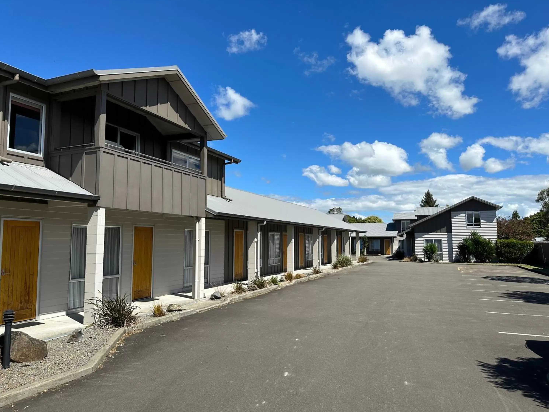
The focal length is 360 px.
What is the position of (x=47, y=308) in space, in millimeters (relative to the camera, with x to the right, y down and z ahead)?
(-5383, 2434, 8612)

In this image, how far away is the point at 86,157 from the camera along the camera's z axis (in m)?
8.43

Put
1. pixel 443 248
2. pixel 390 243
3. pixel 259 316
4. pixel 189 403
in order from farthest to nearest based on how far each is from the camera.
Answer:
pixel 390 243 > pixel 443 248 > pixel 259 316 > pixel 189 403

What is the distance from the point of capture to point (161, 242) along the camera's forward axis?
39.8 ft

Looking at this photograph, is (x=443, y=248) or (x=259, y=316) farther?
(x=443, y=248)

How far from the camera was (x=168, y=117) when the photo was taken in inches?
436

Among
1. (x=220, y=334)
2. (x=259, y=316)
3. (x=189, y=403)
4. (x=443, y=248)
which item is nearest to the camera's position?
(x=189, y=403)

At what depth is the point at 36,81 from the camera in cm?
842

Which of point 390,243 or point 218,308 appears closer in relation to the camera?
point 218,308

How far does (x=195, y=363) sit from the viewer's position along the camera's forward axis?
235 inches

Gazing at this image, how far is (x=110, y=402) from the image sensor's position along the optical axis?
15.0 feet

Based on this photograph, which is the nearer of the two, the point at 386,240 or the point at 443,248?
the point at 443,248

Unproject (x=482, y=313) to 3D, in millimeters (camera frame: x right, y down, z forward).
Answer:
(5918, 3065, 10373)

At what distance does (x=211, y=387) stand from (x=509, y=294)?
13.7m

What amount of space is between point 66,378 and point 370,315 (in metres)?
7.40

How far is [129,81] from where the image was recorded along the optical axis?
378 inches

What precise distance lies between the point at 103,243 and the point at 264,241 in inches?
458

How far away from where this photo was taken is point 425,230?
1482 inches

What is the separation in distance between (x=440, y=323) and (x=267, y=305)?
4.89 meters

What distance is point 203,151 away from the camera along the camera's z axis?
12.5 metres

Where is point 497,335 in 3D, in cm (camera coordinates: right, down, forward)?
(487, 283, 797)

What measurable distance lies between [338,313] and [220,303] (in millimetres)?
3607

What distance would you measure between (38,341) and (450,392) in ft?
20.4
